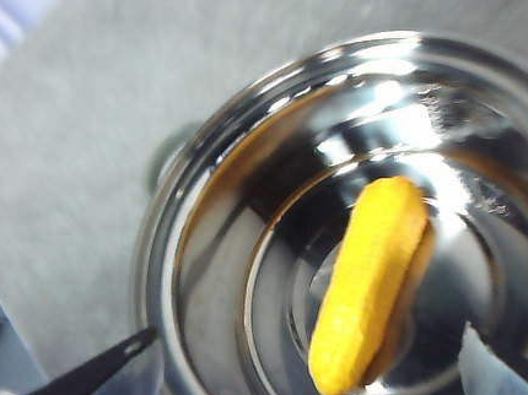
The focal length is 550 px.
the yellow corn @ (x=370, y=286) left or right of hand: right
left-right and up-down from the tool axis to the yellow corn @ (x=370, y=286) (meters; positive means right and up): 0.03, -0.06
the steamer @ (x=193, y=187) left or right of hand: left
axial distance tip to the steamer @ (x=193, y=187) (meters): 0.20
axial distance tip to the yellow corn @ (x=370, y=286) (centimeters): 15
